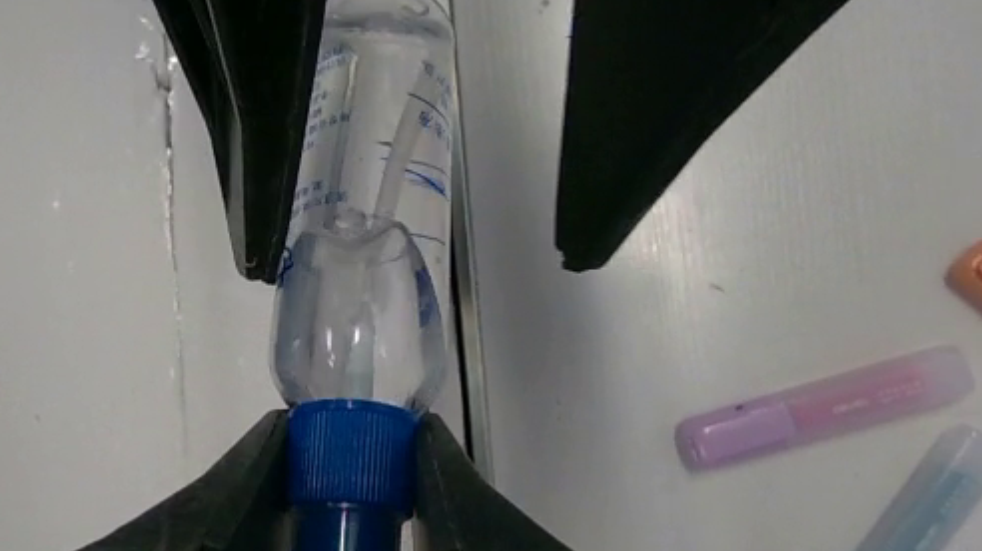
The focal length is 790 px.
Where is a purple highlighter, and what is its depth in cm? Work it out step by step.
Location: (921, 382)
Endpoints: (816, 382), (832, 436)
Apparent size = sqrt((832 - 816)^2 + (436 - 382)^2) = 56 px
Physical size ≈ 2.4 cm
Depth = focal length * physical size / apparent size = 790 * 2.4 / 56 = 33.9 cm
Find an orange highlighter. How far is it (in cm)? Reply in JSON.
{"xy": [975, 274], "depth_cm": 32.2}
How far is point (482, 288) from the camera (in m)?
0.382
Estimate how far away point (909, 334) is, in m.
0.336
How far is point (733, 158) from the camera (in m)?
0.358
